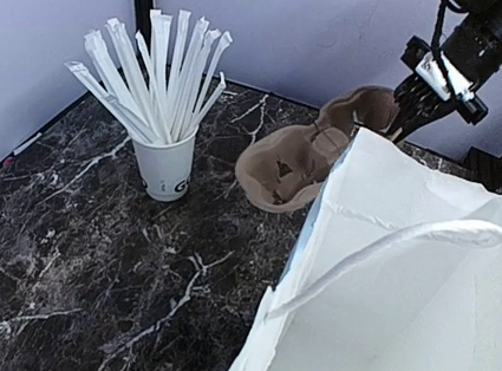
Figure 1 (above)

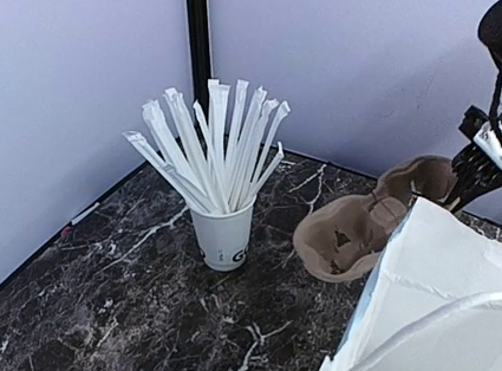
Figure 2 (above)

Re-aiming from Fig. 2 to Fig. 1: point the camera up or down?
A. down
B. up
A. down

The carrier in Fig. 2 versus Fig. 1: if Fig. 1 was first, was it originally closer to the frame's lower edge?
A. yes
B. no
B. no

